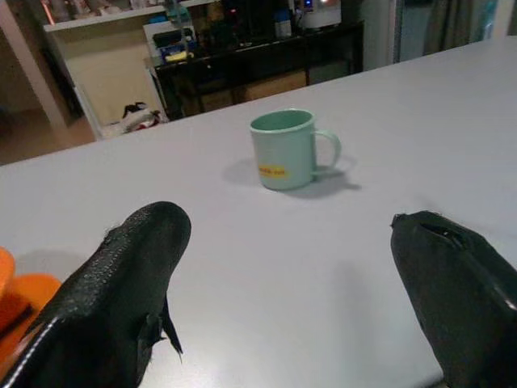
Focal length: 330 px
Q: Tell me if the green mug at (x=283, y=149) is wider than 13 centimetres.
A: No
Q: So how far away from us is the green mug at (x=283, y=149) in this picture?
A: 355 millimetres or so.
